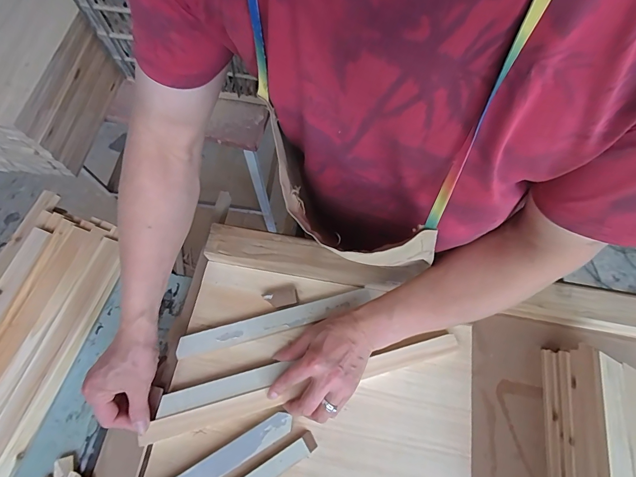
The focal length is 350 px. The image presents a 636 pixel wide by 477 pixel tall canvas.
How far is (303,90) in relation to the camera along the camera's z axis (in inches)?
10.27

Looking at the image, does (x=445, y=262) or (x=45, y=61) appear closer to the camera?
(x=445, y=262)

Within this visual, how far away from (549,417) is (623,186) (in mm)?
404

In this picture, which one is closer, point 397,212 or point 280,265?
point 397,212

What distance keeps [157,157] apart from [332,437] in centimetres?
42.7

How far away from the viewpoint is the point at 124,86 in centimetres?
87.9

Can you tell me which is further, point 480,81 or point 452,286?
point 452,286

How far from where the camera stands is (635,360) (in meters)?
0.552

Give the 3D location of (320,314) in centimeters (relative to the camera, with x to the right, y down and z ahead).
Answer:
(0.4, 11.3, 52.9)

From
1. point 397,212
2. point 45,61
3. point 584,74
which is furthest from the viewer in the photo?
point 45,61

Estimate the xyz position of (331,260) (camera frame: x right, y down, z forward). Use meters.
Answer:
(0.021, 0.034, 0.547)

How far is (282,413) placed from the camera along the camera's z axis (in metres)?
0.479

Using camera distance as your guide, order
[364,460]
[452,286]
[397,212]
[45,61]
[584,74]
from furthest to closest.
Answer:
[45,61] > [364,460] > [452,286] > [397,212] > [584,74]

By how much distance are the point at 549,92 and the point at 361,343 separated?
35.4cm

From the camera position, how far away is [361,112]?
0.812ft

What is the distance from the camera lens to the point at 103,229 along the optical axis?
60.6 centimetres

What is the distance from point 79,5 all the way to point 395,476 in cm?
98.2

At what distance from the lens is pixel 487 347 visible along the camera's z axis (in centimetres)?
54.3

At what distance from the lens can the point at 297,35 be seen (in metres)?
0.225

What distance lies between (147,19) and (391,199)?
0.261 m

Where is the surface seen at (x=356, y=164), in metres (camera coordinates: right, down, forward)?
(0.034, -0.065, 0.310)

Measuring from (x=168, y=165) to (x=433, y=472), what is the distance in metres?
0.520

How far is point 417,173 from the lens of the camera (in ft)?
0.904
